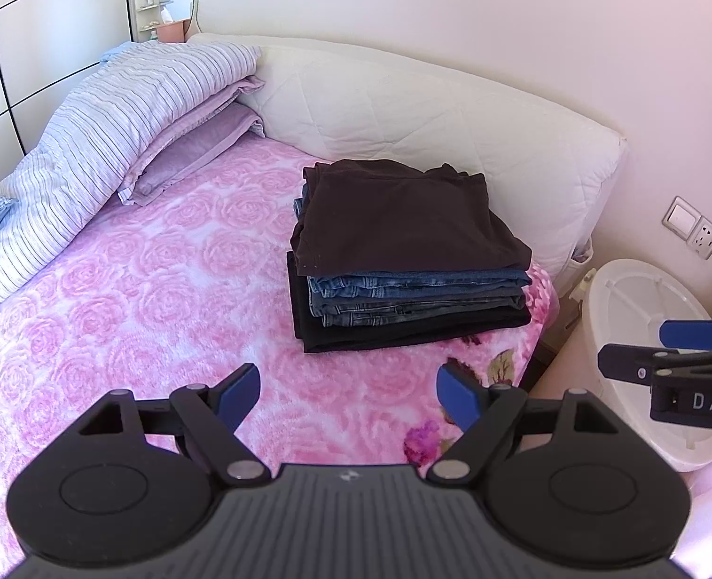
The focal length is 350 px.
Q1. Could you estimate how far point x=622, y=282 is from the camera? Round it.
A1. I'd say 58 cm.

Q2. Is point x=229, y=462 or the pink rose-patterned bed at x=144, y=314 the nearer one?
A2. That's point x=229, y=462.

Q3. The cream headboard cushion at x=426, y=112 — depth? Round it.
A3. That's 64 cm.

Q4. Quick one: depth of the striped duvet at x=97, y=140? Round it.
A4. Roughly 58 cm.

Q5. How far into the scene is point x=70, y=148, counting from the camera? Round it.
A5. It's about 57 cm away.

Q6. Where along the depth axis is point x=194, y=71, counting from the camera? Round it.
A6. Estimated at 67 cm.

